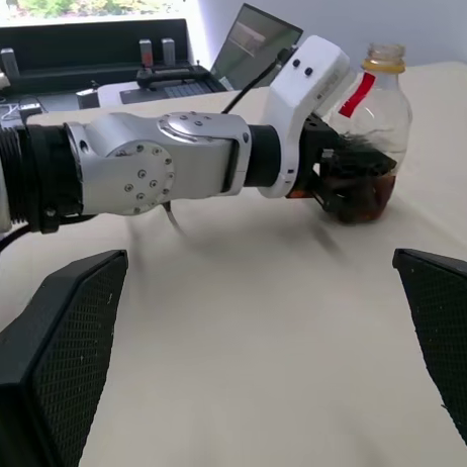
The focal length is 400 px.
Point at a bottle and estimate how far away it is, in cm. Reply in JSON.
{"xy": [371, 117], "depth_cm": 31.8}
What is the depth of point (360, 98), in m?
0.316
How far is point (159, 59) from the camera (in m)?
1.535
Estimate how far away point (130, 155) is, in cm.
24.1
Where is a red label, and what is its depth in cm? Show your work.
Pixel: (369, 78)
Opposite edges: (344, 115), (371, 75)
Apparent size = √((371 - 344)² + (115 - 75)²) = 48 px
Real size ≈ 3.7 cm
Distance from the camera = focal length · real size / apparent size = 400 · 3.7 / 48 = 30.8 cm
